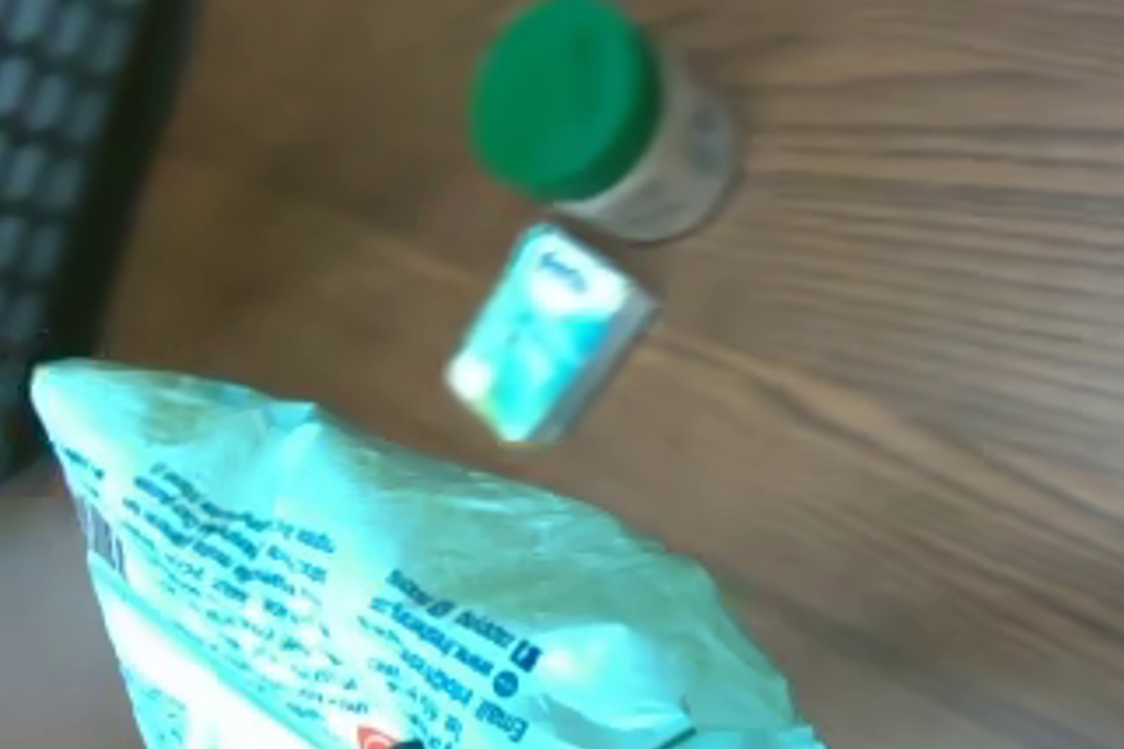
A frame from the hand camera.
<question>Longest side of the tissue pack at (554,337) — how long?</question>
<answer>8.0 cm.</answer>
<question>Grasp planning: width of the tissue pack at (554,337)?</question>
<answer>5.5 cm.</answer>
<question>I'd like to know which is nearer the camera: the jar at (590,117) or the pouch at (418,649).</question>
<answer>The pouch.</answer>
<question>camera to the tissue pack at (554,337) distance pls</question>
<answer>42.2 cm.</answer>
